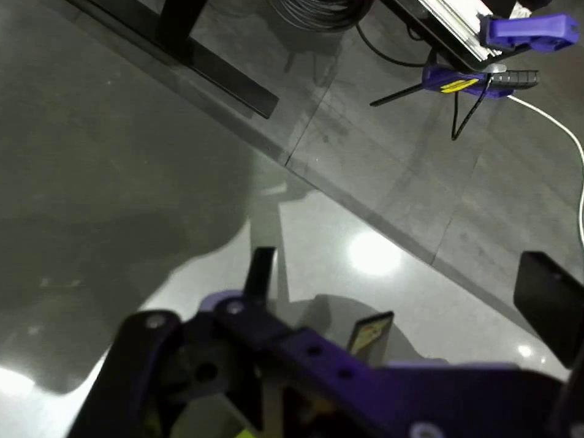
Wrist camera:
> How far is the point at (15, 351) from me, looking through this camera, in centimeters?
21.2
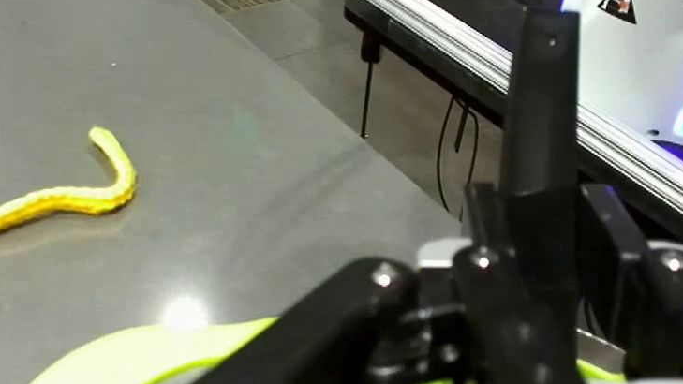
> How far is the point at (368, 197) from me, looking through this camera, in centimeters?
39.6
